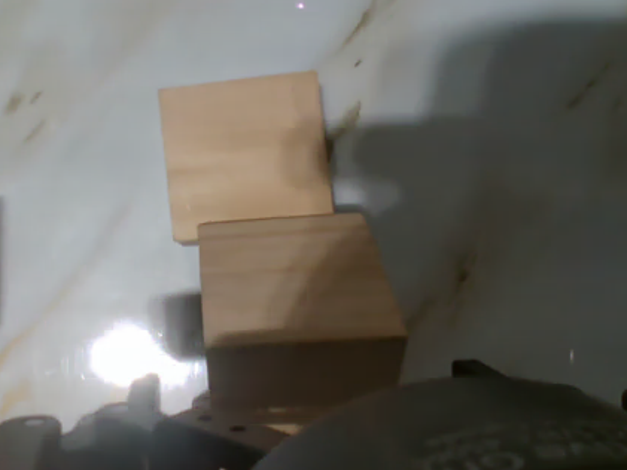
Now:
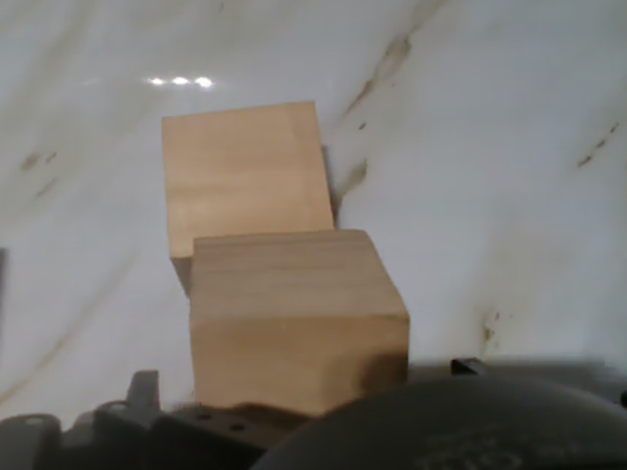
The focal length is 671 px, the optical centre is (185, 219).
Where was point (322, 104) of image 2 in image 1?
[317, 38]
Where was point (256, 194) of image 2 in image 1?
[257, 174]
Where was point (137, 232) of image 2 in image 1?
[131, 180]
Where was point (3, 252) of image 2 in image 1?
out of view
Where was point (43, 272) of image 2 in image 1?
[40, 222]
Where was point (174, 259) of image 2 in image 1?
[177, 240]
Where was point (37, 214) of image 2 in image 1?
[28, 161]
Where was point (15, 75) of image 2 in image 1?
out of view
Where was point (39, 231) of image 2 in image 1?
[31, 179]
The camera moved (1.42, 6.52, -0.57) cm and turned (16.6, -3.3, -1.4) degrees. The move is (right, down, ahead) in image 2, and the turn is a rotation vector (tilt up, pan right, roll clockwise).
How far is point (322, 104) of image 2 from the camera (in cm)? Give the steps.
Match in image 1: (317, 38)
Lens distortion: small
Without the rotation = (317, 38) rotated by (-16.6, 3.3, 1.4) degrees = (355, 239)
Shift in y = 239 - 104 = 135 px
Pixels from centre = 239 - 219 = 20 px
Depth = (focal length · move down - pixels from centre · move ahead) / shift = (671 · 6.52 - 20 · (-0.57)) / 135 = (4374.92 - (-11.4)) / 135 = 4386.32 / 135 = 32.5 cm
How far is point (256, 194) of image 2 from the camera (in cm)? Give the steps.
Match in image 1: (257, 174)
Lens distortion: small
Without the rotation = (257, 174) rotated by (-16.6, 3.3, 1.4) degrees = (297, 374)
Shift in y = 374 - 194 = 180 px
Pixels from centre = 374 - 219 = 155 px
Depth = (focal length · move down - pixels from centre · move ahead) / shift = (671 · 6.52 - 155 · (-0.57)) / 180 = (4374.92 - (-88.35)) / 180 = 4463.27 / 180 = 24.8 cm
